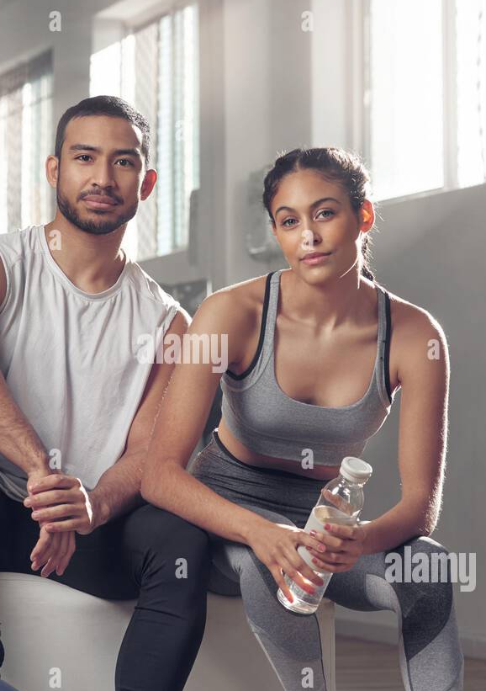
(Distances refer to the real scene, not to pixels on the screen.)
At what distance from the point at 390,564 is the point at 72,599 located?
46 cm

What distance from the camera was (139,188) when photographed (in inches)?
100

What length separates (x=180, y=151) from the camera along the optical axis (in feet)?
20.2

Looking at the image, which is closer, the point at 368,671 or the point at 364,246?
the point at 364,246

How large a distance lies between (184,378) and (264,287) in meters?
0.21

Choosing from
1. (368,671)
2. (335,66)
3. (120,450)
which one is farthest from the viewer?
(335,66)

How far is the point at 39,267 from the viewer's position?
251 cm

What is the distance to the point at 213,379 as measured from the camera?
232cm

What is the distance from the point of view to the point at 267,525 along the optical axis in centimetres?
218

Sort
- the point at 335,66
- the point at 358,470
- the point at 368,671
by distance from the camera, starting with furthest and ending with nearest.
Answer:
1. the point at 335,66
2. the point at 368,671
3. the point at 358,470

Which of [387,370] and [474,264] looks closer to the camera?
[387,370]

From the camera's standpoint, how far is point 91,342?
248 cm

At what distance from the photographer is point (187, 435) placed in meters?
2.31

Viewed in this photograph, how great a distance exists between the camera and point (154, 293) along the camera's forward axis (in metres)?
2.58

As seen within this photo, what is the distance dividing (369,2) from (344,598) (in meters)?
3.85

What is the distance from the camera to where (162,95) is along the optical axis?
6.19 meters

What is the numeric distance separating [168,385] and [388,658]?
2.71m

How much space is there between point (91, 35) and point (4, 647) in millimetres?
4160

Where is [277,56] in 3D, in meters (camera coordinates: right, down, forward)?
(0.12, -1.06, 6.03)

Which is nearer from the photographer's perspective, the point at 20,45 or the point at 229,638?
the point at 229,638

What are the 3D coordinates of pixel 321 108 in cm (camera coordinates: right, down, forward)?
(28, -84, 584)

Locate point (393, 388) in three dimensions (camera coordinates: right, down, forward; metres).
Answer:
(0.22, 0.06, 2.39)

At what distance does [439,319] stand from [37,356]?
110 inches
